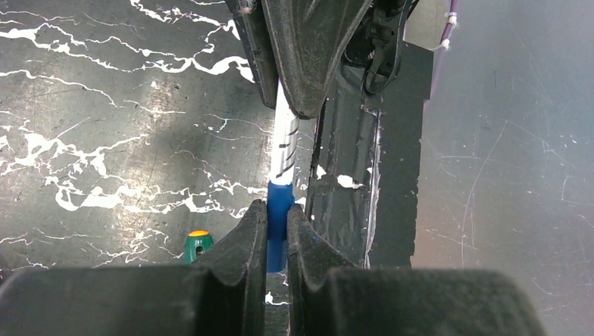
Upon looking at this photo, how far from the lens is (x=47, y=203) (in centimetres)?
25.7

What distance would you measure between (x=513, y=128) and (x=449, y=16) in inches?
6.39

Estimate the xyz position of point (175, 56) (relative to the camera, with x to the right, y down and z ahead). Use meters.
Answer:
(-0.117, -0.107, 0.308)

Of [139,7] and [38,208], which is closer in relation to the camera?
[38,208]

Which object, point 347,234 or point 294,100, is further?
point 347,234

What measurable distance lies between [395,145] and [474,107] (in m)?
0.13

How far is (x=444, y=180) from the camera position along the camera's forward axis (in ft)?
1.24

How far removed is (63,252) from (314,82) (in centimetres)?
25.6

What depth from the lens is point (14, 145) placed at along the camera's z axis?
256mm

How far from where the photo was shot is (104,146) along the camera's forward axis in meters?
0.28

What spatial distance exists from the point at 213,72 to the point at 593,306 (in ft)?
1.73

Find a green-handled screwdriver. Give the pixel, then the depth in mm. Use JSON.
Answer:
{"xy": [195, 244], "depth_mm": 262}

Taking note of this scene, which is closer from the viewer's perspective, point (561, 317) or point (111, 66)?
point (111, 66)

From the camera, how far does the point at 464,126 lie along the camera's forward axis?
1.310 feet

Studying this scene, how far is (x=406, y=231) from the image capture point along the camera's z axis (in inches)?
13.86

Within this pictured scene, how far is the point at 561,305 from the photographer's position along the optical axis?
40.0 cm

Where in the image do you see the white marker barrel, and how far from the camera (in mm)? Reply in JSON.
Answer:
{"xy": [285, 138], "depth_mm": 134}

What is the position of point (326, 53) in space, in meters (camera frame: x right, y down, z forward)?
(0.011, -0.043, 0.124)

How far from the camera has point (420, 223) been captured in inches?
14.13
